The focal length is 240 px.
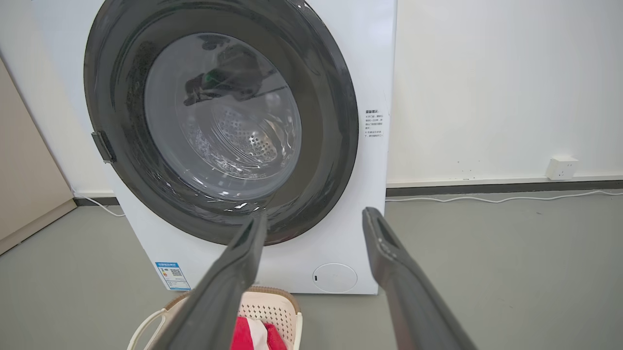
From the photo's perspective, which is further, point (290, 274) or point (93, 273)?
point (93, 273)

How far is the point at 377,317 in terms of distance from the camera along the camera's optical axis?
1.972 ft

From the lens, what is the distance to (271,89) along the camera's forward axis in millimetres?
425

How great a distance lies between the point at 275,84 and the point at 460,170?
0.987 metres

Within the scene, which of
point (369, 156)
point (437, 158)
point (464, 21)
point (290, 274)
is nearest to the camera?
point (369, 156)

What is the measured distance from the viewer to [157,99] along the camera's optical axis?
1.453 ft

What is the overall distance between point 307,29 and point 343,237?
1.331 feet

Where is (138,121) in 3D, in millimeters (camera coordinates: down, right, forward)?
(-144, -335, 452)

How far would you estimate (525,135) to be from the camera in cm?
95.5

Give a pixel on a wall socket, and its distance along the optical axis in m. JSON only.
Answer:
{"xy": [559, 168], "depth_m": 0.977}

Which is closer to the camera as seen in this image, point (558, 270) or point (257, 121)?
point (257, 121)

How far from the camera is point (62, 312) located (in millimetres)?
693

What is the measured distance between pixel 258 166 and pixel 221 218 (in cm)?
13.6

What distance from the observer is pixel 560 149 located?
0.967 metres

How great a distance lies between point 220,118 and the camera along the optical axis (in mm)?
477

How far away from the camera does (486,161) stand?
1030 mm

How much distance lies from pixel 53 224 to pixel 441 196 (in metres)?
2.018

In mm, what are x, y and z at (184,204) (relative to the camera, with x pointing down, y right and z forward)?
(20, -271, 502)
